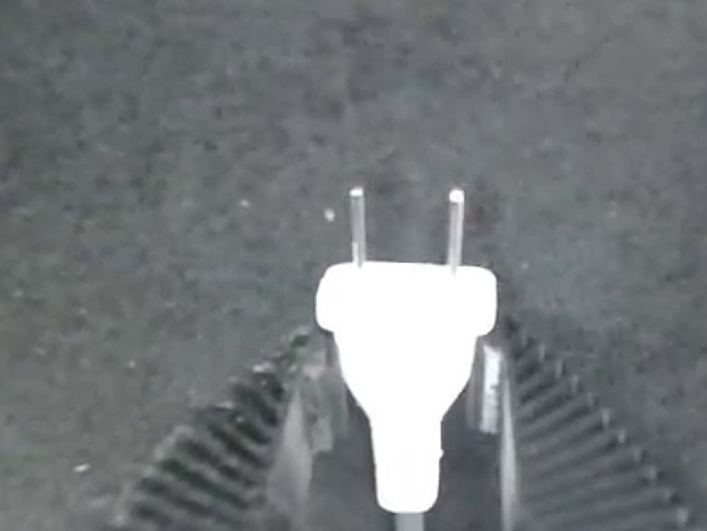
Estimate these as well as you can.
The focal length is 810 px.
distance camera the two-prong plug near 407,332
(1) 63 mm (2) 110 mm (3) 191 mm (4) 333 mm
2
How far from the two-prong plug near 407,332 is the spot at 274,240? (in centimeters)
2.3 cm.
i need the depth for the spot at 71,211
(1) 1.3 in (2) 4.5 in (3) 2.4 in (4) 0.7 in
2
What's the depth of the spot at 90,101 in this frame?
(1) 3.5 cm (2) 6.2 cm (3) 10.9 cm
3
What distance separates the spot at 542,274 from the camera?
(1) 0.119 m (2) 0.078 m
1
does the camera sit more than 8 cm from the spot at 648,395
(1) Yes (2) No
1
